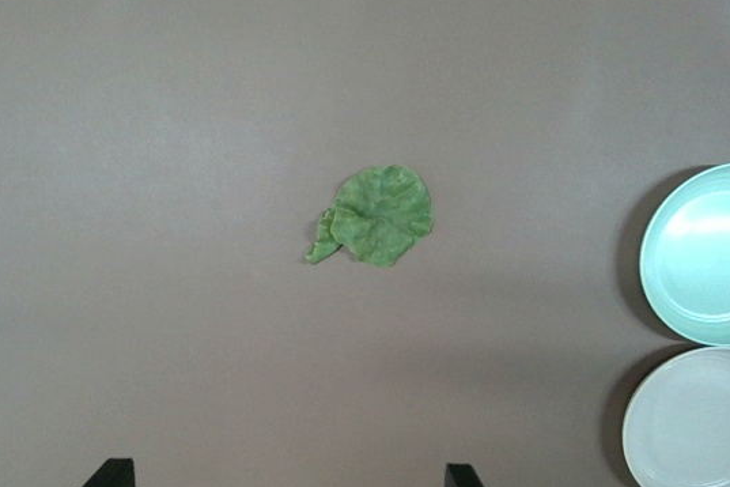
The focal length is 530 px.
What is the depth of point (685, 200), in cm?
56.4
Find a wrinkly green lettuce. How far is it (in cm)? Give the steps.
Pixel: (378, 215)
Opposite edges: (324, 213), (431, 217)
Size in the image = √((431 − 324)² + (217 − 213)²) = 107 px
Real size ≈ 11.9 cm
Depth = focal length × real size / size in the image = 530 × 11.9 / 107 = 58.9 cm
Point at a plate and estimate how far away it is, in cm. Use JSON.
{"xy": [689, 416], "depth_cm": 60.3}
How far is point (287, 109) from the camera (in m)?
0.58
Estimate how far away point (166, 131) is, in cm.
58.5
